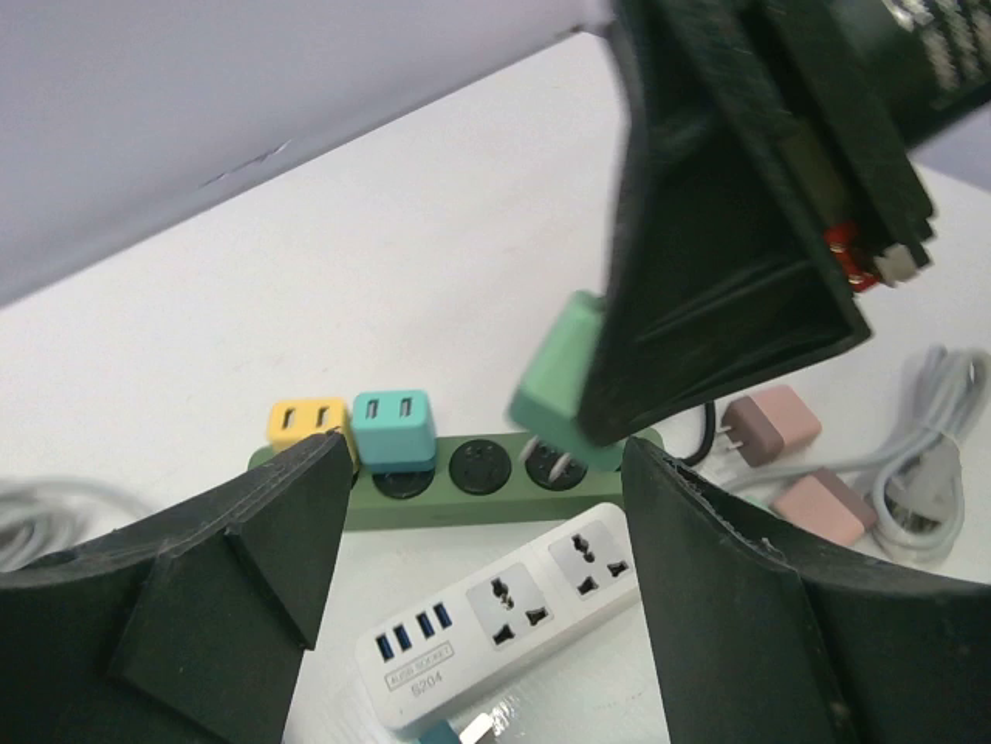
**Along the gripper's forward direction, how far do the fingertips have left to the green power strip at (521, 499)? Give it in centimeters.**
The green power strip at (521, 499) is 8.1 cm ahead.

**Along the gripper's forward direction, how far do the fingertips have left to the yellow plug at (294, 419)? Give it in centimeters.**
The yellow plug at (294, 419) is 10.0 cm ahead.

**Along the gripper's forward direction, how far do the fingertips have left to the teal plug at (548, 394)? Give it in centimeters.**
The teal plug at (548, 394) is 3.2 cm ahead.

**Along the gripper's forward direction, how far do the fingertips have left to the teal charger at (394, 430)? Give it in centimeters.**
The teal charger at (394, 430) is 9.5 cm ahead.

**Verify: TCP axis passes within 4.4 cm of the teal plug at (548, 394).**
Yes

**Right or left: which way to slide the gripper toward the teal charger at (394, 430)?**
Left, judging by the image.

